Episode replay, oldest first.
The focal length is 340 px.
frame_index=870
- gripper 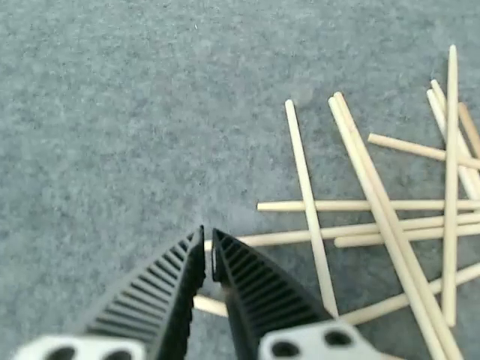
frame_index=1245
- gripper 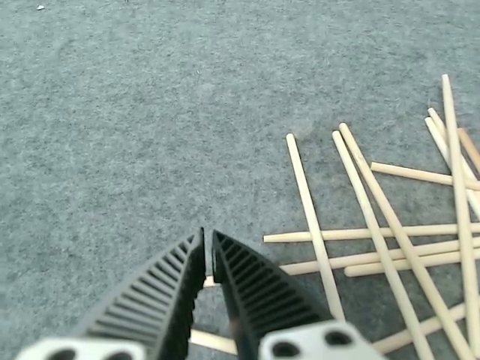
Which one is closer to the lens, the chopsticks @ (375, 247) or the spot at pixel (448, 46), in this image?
the chopsticks @ (375, 247)
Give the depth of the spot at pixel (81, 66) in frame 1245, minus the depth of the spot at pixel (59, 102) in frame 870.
5.9 cm
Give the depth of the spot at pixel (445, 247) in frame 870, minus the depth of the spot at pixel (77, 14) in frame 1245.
-17.0 cm
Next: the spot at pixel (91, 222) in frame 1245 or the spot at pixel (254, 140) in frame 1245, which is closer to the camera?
the spot at pixel (91, 222) in frame 1245
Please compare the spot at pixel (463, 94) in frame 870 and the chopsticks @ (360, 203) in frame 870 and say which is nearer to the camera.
the chopsticks @ (360, 203) in frame 870
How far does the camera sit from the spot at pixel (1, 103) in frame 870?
22.5 cm
